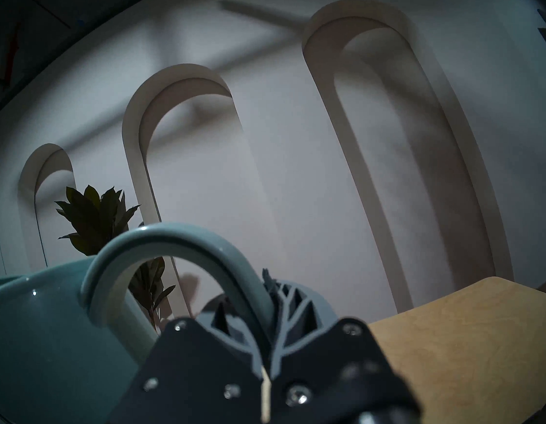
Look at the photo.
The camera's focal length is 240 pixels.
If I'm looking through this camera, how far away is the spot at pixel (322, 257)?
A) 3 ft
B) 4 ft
B
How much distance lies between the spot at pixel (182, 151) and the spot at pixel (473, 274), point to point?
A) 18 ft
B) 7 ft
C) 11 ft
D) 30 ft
B
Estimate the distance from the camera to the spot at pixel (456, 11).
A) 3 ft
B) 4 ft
B
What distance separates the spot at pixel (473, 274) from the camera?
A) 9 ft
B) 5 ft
B
